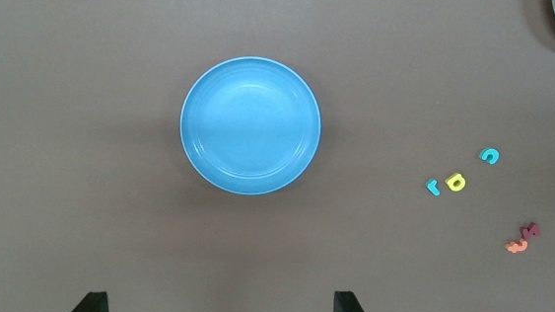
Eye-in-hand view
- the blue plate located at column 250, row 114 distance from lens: 55 cm
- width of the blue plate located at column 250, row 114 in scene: 20 cm
